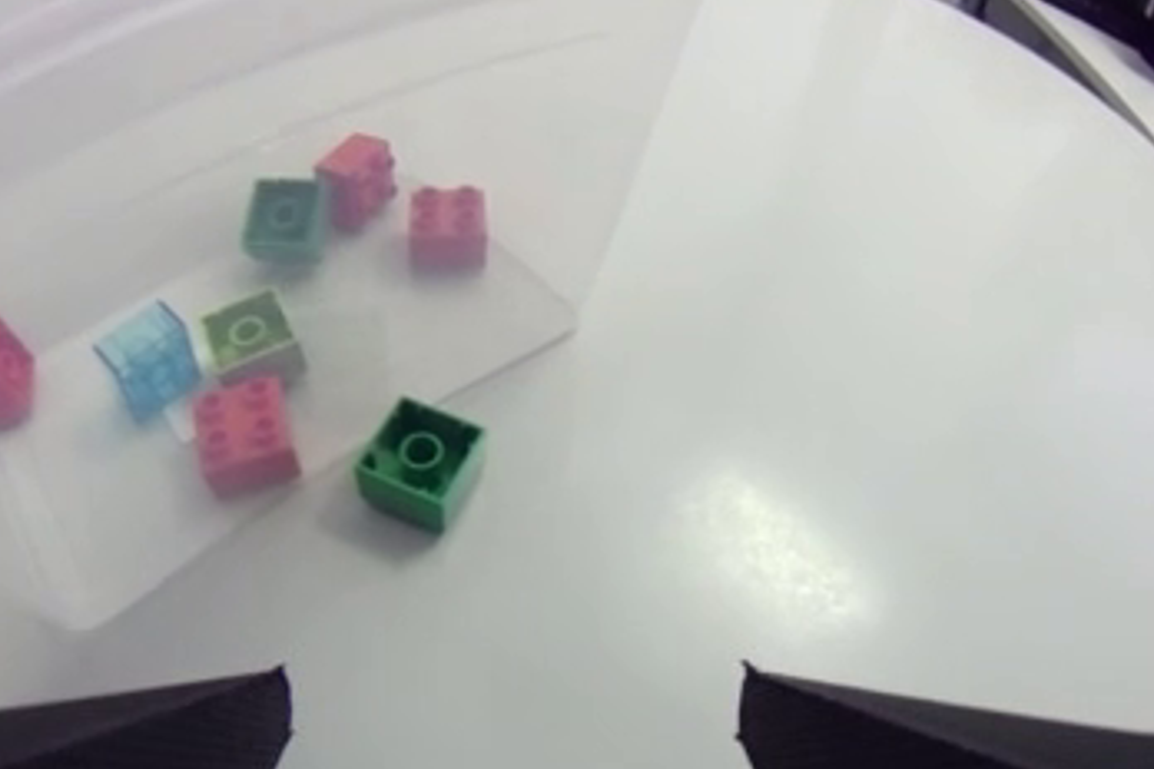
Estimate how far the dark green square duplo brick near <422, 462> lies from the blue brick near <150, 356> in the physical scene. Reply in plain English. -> Straight-line distance, the blue brick near <150, 356> to the dark green square duplo brick near <422, 462>: 4.3 inches.
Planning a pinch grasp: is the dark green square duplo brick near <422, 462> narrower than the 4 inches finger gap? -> Yes.
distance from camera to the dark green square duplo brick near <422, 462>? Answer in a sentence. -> The depth at the dark green square duplo brick near <422, 462> is 9.7 inches.
